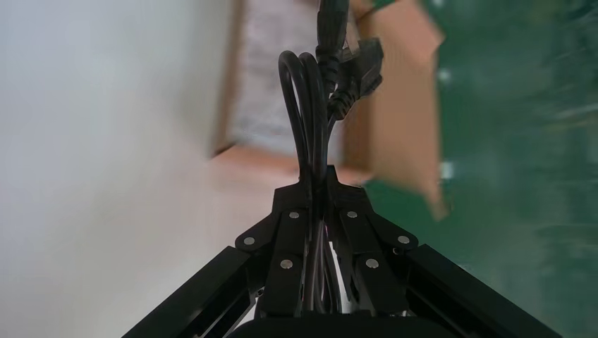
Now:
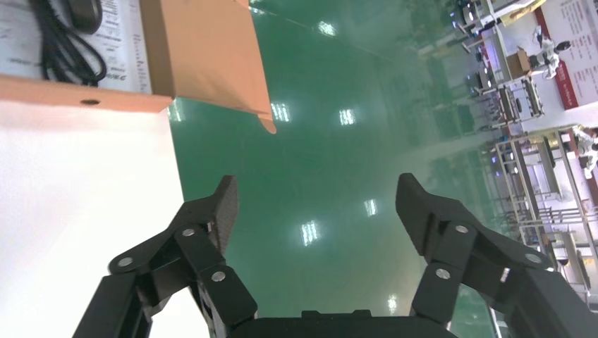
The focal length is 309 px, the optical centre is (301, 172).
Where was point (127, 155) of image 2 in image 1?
hidden
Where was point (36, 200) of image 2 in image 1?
hidden
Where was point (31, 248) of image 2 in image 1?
hidden
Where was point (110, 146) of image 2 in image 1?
hidden
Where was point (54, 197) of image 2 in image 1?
hidden
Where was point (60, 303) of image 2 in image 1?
out of view
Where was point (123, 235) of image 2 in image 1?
hidden
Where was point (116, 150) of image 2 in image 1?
hidden
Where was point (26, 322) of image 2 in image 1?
out of view
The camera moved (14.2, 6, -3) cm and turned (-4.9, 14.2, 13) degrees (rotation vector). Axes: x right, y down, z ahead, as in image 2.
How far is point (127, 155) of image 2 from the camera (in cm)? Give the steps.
In image 1: hidden, so can't triangulate
Depth ≈ 37.4 cm
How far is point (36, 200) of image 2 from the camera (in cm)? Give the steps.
In image 1: hidden, so can't triangulate
Depth ≈ 30.4 cm
